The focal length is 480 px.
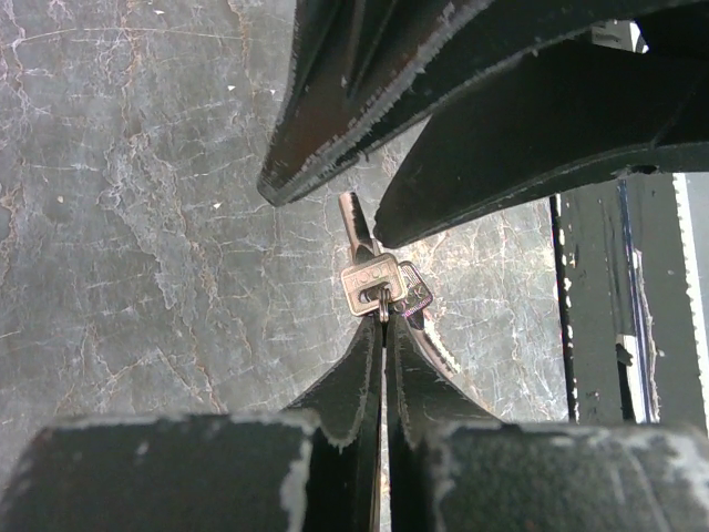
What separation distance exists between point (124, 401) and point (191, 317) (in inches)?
2.02

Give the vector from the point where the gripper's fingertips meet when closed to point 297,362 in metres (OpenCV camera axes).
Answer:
(-0.041, 0.035, 0.122)

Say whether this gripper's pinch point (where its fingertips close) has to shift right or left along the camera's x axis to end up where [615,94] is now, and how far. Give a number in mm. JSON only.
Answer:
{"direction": "right", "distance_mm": 53}

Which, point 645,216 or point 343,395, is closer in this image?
point 343,395

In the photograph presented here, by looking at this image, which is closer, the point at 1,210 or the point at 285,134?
the point at 285,134

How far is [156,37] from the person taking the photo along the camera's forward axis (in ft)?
0.921

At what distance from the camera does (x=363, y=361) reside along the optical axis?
10.6cm

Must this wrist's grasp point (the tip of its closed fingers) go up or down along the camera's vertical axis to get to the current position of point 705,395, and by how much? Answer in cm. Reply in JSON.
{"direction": "down", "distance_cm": 7.8}

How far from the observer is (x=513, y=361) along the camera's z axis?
30.5cm

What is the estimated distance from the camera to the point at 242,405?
0.854 ft

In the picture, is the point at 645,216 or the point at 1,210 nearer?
the point at 1,210

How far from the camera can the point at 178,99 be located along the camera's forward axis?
0.278 m

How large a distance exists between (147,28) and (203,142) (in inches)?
2.86

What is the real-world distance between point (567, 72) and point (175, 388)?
0.752ft

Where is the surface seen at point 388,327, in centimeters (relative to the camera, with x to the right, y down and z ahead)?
(1.0, 1.7, 13.5)

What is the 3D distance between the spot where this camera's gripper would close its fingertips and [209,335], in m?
0.143

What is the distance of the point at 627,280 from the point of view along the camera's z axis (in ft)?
1.108

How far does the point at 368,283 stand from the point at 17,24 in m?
0.253

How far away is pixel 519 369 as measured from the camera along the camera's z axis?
0.305m

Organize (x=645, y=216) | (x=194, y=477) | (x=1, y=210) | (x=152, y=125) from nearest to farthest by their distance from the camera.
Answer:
(x=194, y=477)
(x=1, y=210)
(x=152, y=125)
(x=645, y=216)

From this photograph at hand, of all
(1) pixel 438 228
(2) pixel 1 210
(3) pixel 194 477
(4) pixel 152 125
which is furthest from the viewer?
(4) pixel 152 125

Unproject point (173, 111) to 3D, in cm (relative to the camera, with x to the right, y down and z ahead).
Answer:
(-10.1, -8.7, 27.6)

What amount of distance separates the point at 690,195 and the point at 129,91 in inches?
16.05

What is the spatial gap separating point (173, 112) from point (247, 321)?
0.125 m

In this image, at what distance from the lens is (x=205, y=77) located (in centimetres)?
28.4

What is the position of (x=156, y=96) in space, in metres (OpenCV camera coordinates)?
(-0.110, -0.094, 0.275)

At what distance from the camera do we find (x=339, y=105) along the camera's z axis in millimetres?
102
